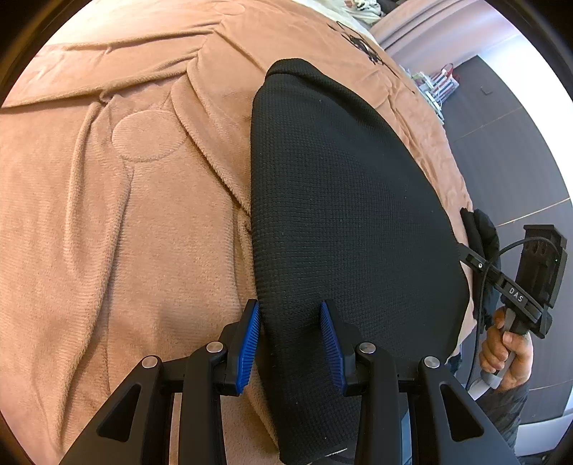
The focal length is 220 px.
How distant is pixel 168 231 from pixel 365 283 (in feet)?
0.427

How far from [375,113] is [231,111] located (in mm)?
164

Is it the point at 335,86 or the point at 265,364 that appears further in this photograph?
the point at 335,86

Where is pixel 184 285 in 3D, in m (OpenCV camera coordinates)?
(-0.053, 0.020, 0.104)

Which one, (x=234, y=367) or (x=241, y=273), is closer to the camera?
(x=234, y=367)

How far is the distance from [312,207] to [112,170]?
12.6 cm

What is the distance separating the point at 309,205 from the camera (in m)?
0.134

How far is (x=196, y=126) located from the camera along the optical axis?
0.414 ft

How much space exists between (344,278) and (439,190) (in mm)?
354

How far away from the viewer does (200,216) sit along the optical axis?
0.118 m

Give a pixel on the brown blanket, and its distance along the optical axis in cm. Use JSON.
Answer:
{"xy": [107, 215], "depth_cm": 8.8}

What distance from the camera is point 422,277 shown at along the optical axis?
0.649ft

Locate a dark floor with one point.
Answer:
[508, 143]

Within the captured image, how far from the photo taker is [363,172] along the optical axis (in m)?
0.167

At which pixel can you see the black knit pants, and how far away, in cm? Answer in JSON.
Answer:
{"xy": [343, 222], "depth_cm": 14.7}

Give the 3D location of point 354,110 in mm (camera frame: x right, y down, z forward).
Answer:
(71, -145, 196)

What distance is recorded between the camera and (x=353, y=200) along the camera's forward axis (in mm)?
156

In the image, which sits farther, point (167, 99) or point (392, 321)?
point (392, 321)

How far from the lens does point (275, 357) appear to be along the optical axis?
107 mm

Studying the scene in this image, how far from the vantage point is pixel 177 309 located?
9.9cm
